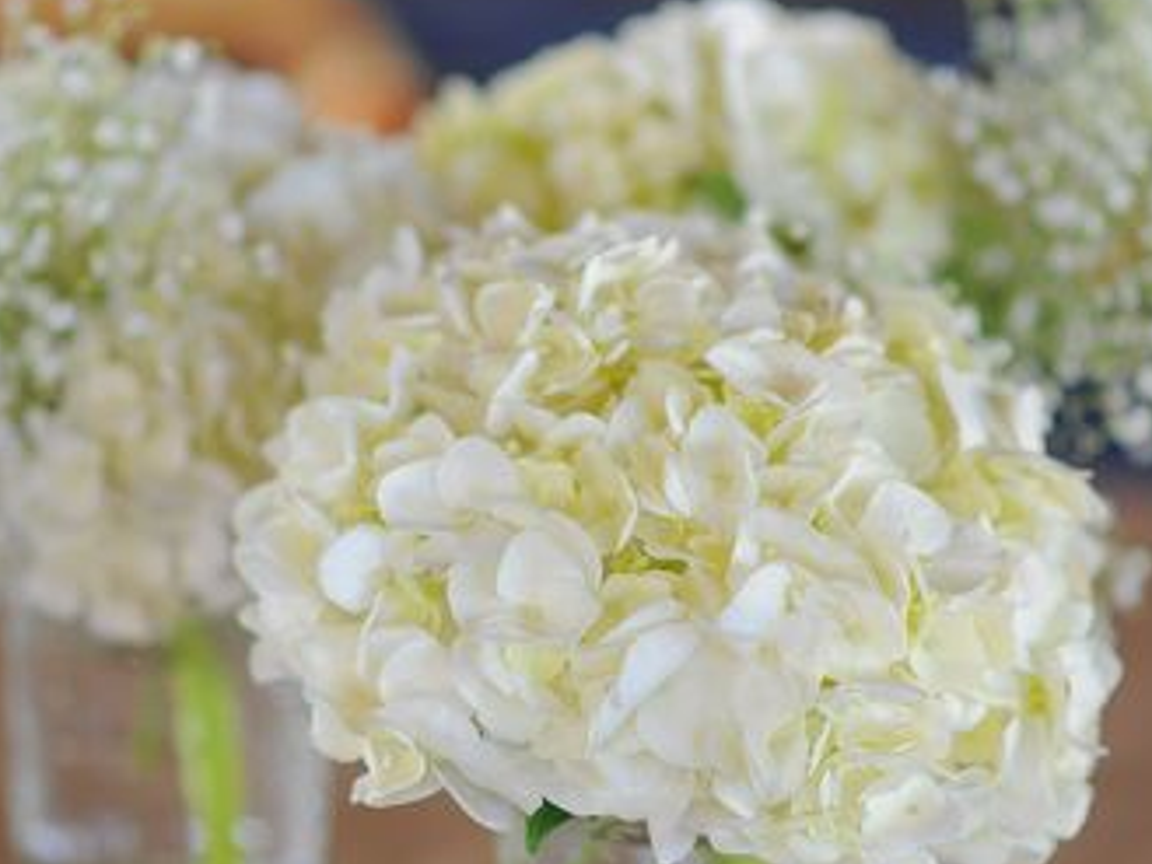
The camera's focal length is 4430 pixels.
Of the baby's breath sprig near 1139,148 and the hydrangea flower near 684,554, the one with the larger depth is the baby's breath sprig.
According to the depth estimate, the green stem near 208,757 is 1075 mm from the camera.
